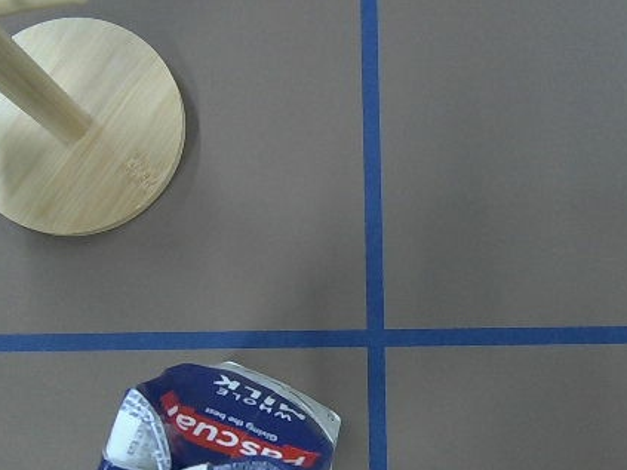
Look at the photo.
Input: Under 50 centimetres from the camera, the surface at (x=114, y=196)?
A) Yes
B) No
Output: A) Yes
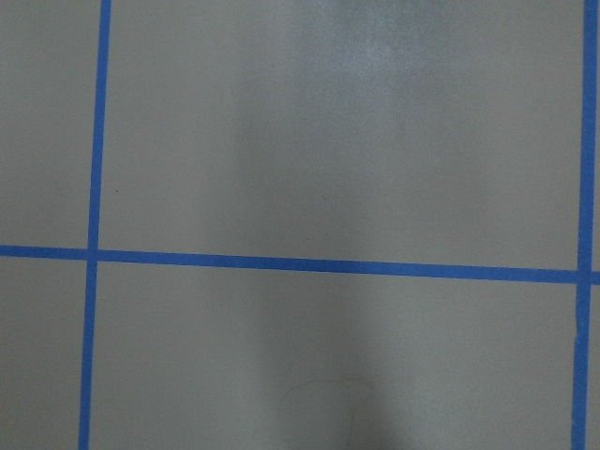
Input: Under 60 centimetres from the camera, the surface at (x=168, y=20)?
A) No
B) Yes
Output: B) Yes
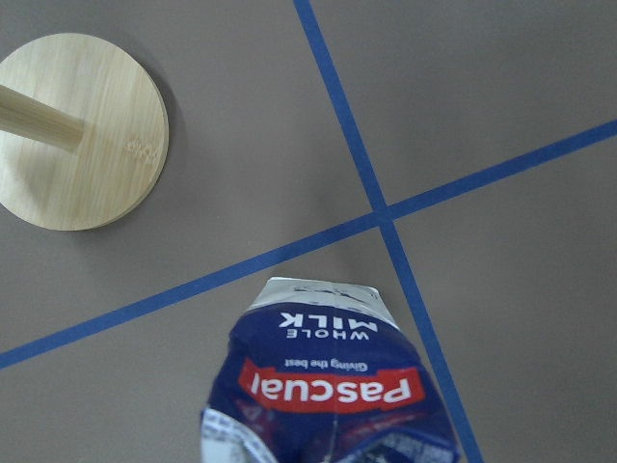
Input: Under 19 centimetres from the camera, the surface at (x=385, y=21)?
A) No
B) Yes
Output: A) No
